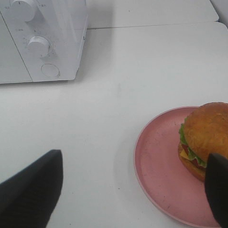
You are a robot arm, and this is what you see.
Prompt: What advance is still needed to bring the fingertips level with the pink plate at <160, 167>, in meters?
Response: ~0.197m.

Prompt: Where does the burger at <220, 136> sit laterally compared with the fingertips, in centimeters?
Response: Right: 10.4cm.

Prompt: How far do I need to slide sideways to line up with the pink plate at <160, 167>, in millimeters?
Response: Right: 40mm.

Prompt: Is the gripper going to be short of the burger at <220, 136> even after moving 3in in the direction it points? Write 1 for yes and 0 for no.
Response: 1

